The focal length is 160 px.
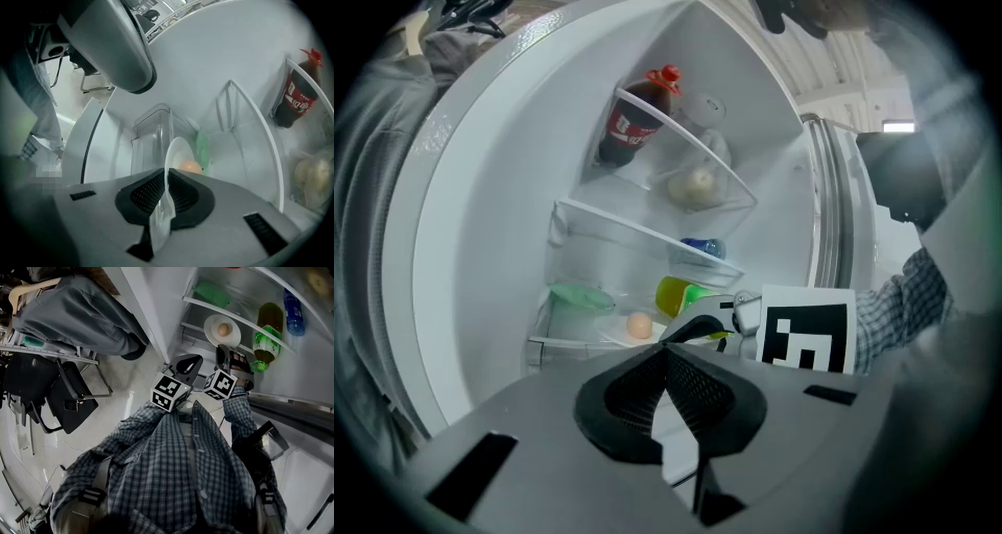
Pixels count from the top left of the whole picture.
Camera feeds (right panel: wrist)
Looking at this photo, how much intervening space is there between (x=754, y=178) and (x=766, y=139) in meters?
0.14

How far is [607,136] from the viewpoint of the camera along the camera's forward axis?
287mm

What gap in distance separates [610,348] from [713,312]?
14.3 cm

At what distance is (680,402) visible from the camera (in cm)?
8.2

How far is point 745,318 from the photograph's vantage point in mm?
108

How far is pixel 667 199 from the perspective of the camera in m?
0.55

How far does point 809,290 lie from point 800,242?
0.30 metres

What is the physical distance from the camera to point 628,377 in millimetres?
66

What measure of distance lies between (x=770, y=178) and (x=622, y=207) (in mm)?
443

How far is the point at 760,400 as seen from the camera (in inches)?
1.74

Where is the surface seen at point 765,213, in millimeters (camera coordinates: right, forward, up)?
(257, 363, 134)

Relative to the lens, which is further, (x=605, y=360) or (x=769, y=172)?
(x=769, y=172)

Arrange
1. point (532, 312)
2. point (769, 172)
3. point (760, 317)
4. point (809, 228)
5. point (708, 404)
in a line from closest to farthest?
point (708, 404) → point (760, 317) → point (532, 312) → point (809, 228) → point (769, 172)

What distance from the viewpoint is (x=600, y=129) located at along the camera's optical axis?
0.783 ft

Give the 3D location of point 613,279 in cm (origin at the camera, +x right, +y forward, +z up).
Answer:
(-16.5, 47.6, -4.9)

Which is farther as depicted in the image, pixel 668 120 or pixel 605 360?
pixel 668 120

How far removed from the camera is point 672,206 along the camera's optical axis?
0.57m
